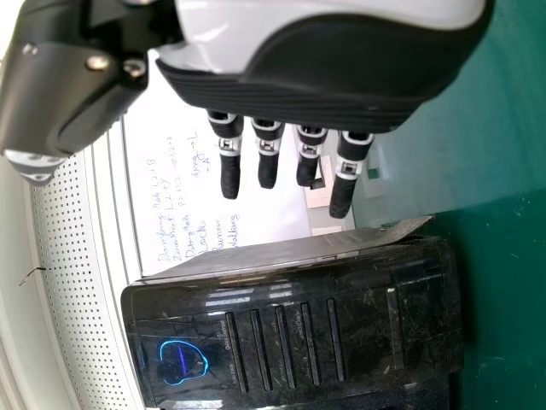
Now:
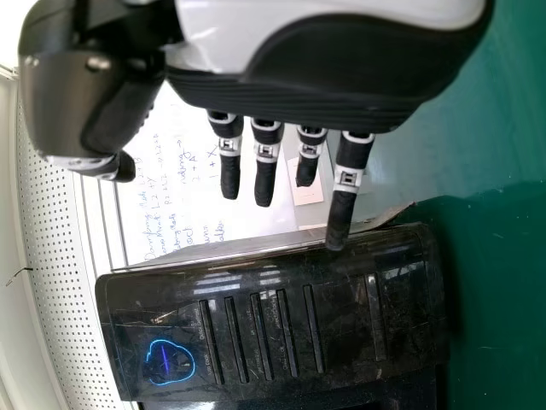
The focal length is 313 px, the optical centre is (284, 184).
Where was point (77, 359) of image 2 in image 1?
[89, 357]
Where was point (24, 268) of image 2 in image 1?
[37, 268]
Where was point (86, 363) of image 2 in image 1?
[98, 362]
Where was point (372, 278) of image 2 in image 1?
[392, 291]
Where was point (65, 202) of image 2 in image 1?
[78, 202]
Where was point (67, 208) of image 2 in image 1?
[81, 209]
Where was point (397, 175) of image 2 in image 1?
[415, 186]
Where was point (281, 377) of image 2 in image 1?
[303, 386]
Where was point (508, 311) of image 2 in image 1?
[521, 326]
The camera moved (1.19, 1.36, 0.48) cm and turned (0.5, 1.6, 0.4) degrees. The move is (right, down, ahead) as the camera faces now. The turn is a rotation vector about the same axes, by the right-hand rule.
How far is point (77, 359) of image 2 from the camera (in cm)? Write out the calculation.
In image 1: (89, 357)
Lens distortion: too large to triangulate
Depth ≈ 65.3 cm
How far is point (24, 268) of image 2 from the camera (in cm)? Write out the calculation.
In image 1: (37, 268)
Lens distortion: too large to triangulate
Depth ≈ 67.0 cm
